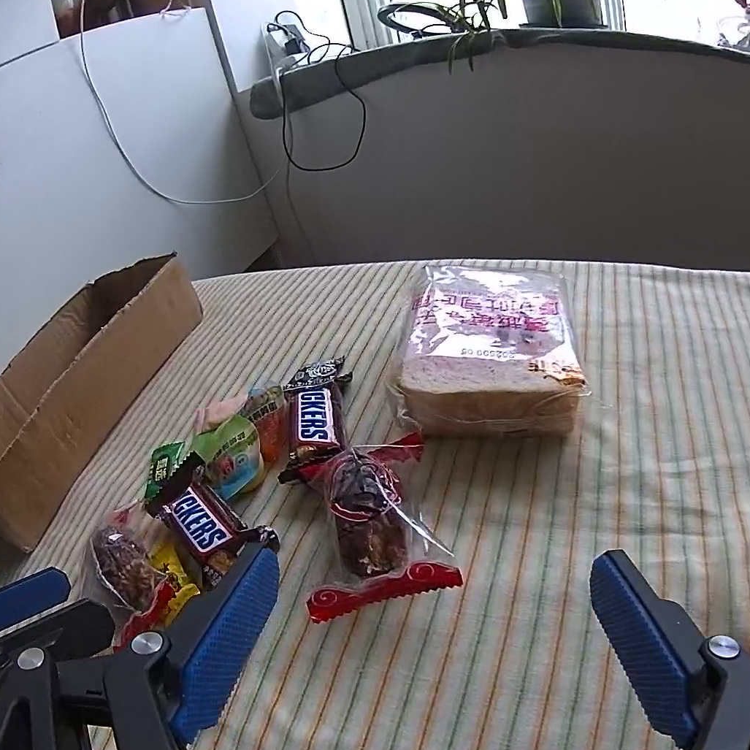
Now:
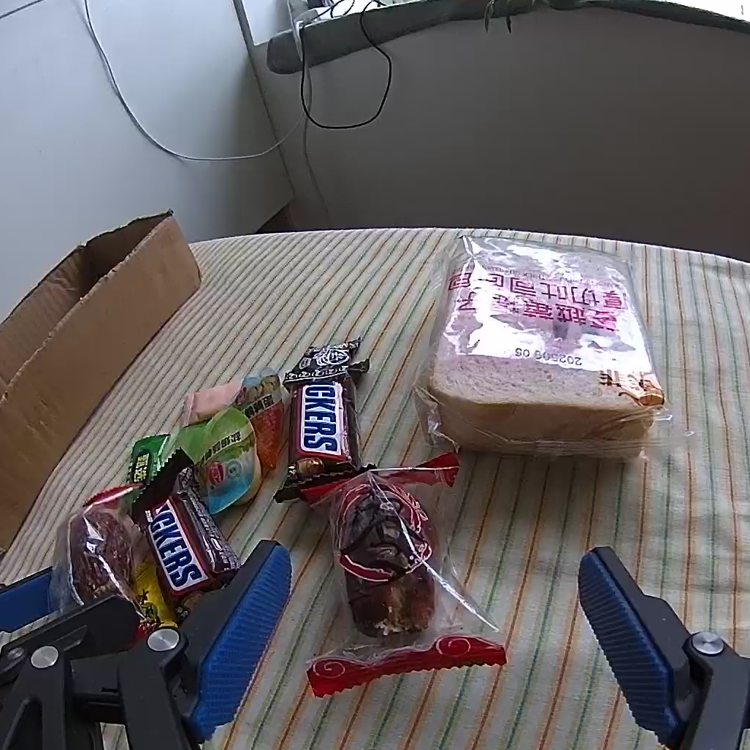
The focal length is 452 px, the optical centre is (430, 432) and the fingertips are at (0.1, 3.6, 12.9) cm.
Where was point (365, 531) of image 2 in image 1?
[350, 485]
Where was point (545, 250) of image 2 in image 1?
[495, 273]
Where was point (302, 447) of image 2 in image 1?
[300, 438]
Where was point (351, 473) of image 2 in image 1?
[339, 452]
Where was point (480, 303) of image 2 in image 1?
[437, 318]
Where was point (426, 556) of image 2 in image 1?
[397, 502]
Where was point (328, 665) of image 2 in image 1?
[324, 595]
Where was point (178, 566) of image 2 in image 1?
[204, 533]
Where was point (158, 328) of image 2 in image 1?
[168, 355]
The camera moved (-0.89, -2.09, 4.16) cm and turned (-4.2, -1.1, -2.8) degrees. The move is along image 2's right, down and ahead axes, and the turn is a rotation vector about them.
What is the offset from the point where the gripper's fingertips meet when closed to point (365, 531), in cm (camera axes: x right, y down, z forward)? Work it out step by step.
In image 1: (350, 485)
Lens distortion: small
Without the rotation = (350, 485) rotated by (4.2, 1.1, 2.8) degrees = (358, 448)
Shift in y = 448 - 531 = -83 px
Pixels from centre = 448 - 432 = 16 px
Depth = (focal length * move down - pixels from centre * move ahead) / shift = (452 * (-2.09) - 16 * 4.16) / (-83) = (-944.68 - 66.56) / (-83) = -1011.24 / (-83) = 12.2 cm
Right of the camera = (x - centre x) * depth / focal length = (365 - 430) * 12.2 / 452 = -1.8 cm
Down from the camera = (y - centre y) * depth / focal length = (531 - 432) * 12.2 / 452 = 2.7 cm
From the fingertips = (right, down, depth) - fingertips = (-1.8, 2.7, 12.2) - (0.1, 3.6, 12.9) = (-1.9, -0.9, -0.7) cm
Between the fingers? maybe
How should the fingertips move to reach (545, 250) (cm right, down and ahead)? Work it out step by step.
In image 1: (495, 273)
Lens distortion: too large to triangulate
Estimated depth ~ 19.3 cm
Right of the camera ~ 5.3 cm
Down from the camera ~ -8.4 cm
From the fingertips = (right, down, depth) - fingertips = (5.3, -8.4, 19.3) - (0.1, 3.6, 12.9) = (5.2, -12.0, 6.4) cm
Between the fingers? no
